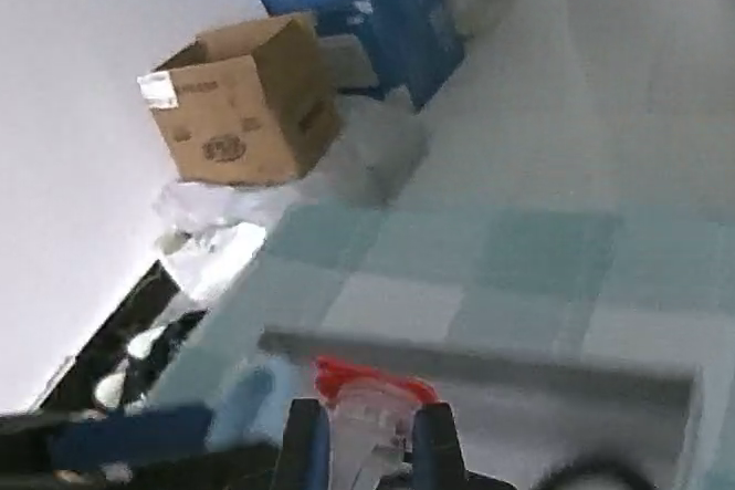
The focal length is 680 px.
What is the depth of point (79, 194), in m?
1.074
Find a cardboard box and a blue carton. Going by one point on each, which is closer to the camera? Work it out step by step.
Cardboard box: at (240, 105), depth ≈ 101.9 cm
Blue carton: at (387, 35), depth ≈ 127.9 cm
Depths: 101.9 < 127.9
Closer: cardboard box
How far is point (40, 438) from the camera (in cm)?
19.7
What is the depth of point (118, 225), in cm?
114.3
